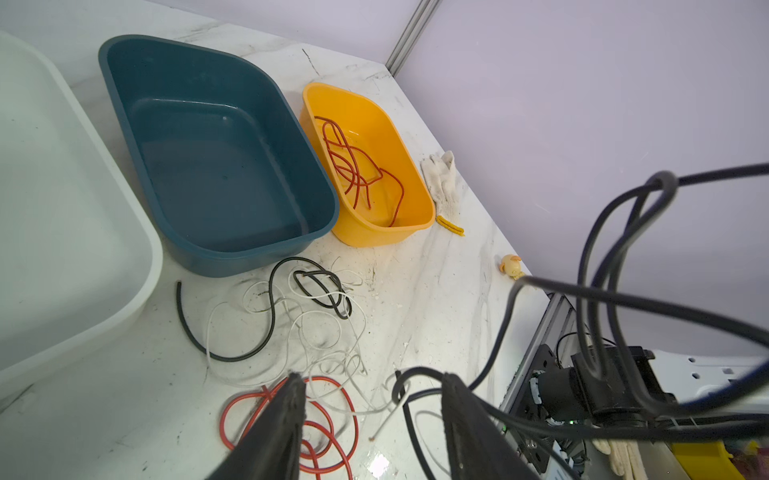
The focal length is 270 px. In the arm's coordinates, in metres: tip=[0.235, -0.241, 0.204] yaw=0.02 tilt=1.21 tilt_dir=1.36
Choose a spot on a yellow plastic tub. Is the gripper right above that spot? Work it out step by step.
Yellow plastic tub: at (361, 229)
Where the gripper would land: (254, 438)
Gap right in the picture ~ 0.059 m
Gap up in the picture ~ 0.189 m
Picture right, in the arm's axes = (cos(yaw), sin(yaw)) = (cos(0.02), sin(0.02)) = (1.000, 0.020)
Picture up, in the arm's axes = (-sin(yaw), cos(yaw)) = (-0.020, 1.000)
Move = gap right * picture right + gap up * picture up = 0.059 * (1.000, 0.020) + 0.189 * (-0.020, 1.000) = (0.055, 0.190) m
Goal = tip + move = (0.235, -0.241) + (0.055, 0.190) = (0.290, -0.051) m
Length of the move = sqrt(0.055**2 + 0.190**2) = 0.198 m
Lined up (within 0.02 m)? 0.198 >= 0.02, so no
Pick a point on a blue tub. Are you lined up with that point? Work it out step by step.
Blue tub: at (241, 195)
Where the gripper would land: (254, 438)
Gap right in the picture ~ -0.074 m
Gap up in the picture ~ 0.212 m
Picture right, in the arm's axes = (cos(yaw), sin(yaw)) = (cos(0.02), sin(0.02)) = (1.000, 0.020)
Picture up, in the arm's axes = (-sin(yaw), cos(yaw)) = (-0.020, 1.000)
Move = gap right * picture right + gap up * picture up = -0.074 * (1.000, 0.020) + 0.212 * (-0.020, 1.000) = (-0.078, 0.211) m
Goal = tip + move = (0.235, -0.241) + (-0.078, 0.211) = (0.157, -0.030) m
Length of the move = sqrt((-0.078)**2 + 0.211**2) = 0.225 m
Lined up (within 0.02 m)? 0.225 >= 0.02, so no
